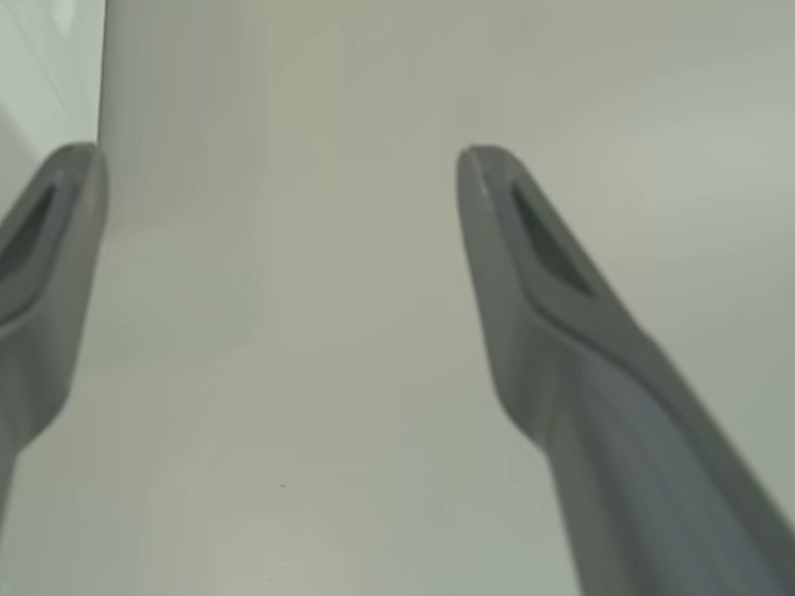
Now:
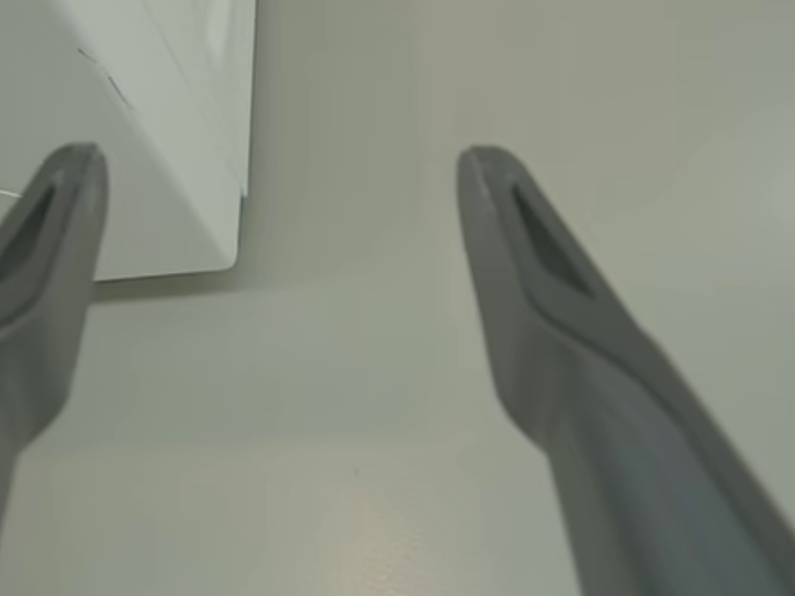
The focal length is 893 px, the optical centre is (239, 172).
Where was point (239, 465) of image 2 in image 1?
[92, 391]
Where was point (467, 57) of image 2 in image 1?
[296, 35]
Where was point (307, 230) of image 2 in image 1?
[154, 189]
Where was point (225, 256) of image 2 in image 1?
hidden
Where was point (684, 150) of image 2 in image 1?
[473, 108]
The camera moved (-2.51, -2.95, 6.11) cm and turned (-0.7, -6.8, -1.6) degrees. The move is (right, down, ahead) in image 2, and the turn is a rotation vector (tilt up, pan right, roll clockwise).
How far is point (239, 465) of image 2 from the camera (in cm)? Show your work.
Match in image 1: (92, 391)
Lens distortion: small
With the camera's turn undone = (92, 391) rotated by (0.7, 6.8, 1.6) degrees = (194, 374)
Parallax in y = 374 - 465 = -91 px
Pixels from centre = 374 - 172 = 202 px
Depth = (focal length × move down - pixels from centre × move ahead) / parallax = (893 × (-2.95) - 202 × 6.11) / (-91) = (-2634.35 - 1234.22) / (-91) = -3868.57 / (-91) = 42.5 cm
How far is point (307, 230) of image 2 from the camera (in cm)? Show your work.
Match in image 1: (154, 189)
Lens distortion: small
With the camera's turn undone = (154, 189) rotated by (0.7, 6.8, 1.6) degrees = (260, 177)
Parallax in y = 177 - 230 = -53 px
Pixels from centre = 177 - 172 = 5 px
Depth = (focal length × move down - pixels from centre × move ahead) / parallax = (893 × (-2.95) - 5 × 6.11) / (-53) = (-2634.35 - 30.55) / (-53) = -2664.9 / (-53) = 50.3 cm
